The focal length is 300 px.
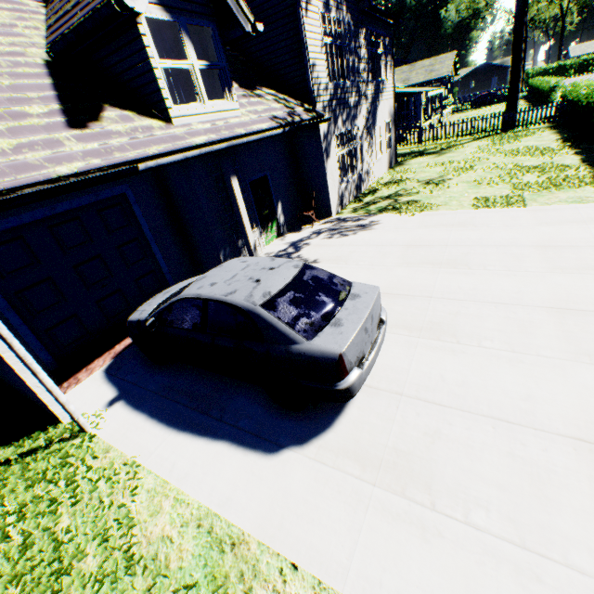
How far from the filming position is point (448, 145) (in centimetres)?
2028

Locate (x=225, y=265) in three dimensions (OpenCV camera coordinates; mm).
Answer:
(-1219, -527, 5035)

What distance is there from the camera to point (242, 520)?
10.2ft

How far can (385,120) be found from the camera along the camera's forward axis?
16219mm

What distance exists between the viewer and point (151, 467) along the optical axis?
386 centimetres

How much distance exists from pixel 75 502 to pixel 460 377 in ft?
17.0

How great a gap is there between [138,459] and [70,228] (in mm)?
5197

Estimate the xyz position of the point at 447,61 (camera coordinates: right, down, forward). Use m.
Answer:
(16.90, -26.36, 33.28)

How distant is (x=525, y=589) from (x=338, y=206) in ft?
37.3

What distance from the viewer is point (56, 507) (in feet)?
11.8

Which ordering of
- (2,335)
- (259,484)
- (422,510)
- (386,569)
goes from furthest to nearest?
1. (2,335)
2. (259,484)
3. (422,510)
4. (386,569)

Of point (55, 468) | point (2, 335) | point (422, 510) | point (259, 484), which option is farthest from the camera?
point (55, 468)

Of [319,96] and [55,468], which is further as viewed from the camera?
[319,96]

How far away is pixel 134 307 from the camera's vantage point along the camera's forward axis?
25.6 ft

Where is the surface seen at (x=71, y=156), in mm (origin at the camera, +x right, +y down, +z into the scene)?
(-3175, -1975, 4172)

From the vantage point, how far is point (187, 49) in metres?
5.82

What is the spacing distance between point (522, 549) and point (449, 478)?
27.4 inches

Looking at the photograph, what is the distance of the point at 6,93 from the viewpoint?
4.45 metres

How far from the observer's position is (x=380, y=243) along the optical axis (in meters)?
8.50

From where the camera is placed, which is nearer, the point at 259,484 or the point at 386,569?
the point at 386,569

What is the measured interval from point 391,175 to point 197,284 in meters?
14.4

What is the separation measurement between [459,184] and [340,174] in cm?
484
